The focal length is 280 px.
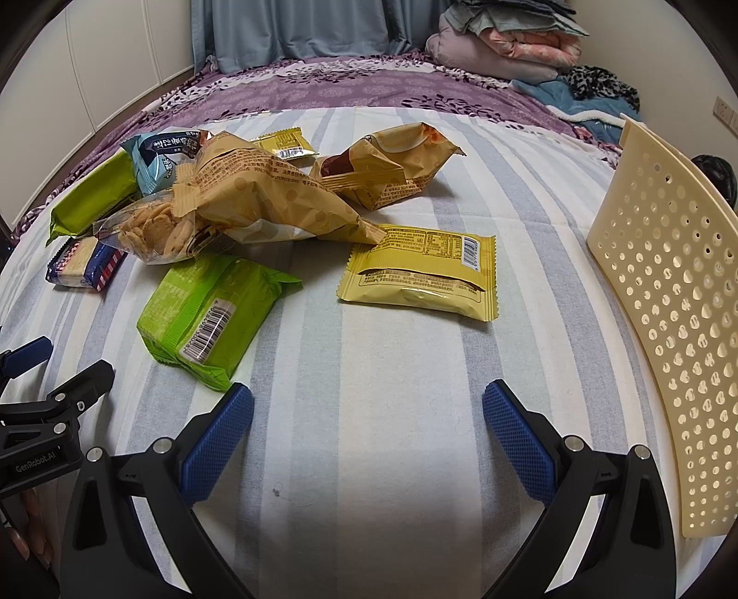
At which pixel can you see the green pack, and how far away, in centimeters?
[210, 314], 10.6 centimeters

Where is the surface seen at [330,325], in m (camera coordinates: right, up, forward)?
(-0.017, -0.010, 0.128)

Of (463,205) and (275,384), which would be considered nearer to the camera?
(275,384)

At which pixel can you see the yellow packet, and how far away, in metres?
(422, 272), 0.131 metres

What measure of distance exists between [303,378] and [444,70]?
120.6cm

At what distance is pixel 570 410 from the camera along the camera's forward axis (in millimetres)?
102

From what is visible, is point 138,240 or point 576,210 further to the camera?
point 576,210

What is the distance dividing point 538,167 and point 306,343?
11.26 inches

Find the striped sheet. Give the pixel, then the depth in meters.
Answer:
[369, 460], 0.095 meters

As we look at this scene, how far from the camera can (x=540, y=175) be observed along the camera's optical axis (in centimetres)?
22.3

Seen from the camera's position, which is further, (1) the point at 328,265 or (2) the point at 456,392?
(1) the point at 328,265

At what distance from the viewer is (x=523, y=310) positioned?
13.3 centimetres

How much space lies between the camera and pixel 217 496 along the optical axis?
8.2 cm

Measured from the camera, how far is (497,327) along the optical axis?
12.7 centimetres

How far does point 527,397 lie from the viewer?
107mm

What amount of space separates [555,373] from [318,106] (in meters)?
0.658

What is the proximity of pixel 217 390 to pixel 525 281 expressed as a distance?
16.7cm

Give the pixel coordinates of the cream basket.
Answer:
(668, 322)

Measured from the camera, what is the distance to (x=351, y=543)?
0.076 metres

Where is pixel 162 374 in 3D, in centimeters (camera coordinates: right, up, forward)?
(-10.3, -3.5, 11.2)

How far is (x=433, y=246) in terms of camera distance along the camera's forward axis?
14.1 cm
